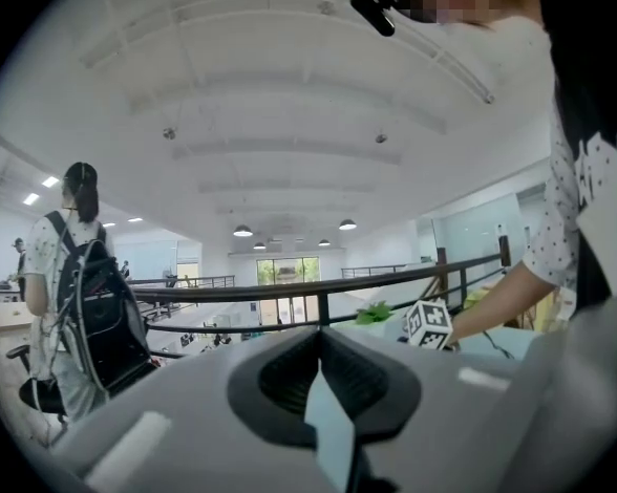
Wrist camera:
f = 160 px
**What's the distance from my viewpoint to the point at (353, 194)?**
about 549cm

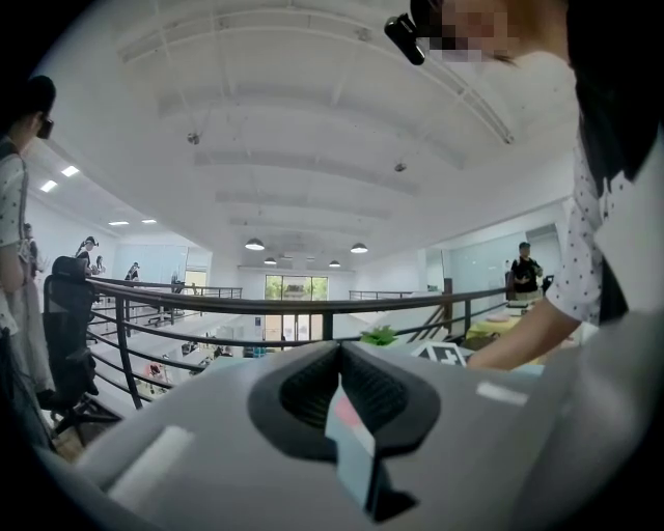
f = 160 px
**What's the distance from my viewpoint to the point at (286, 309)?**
about 81cm

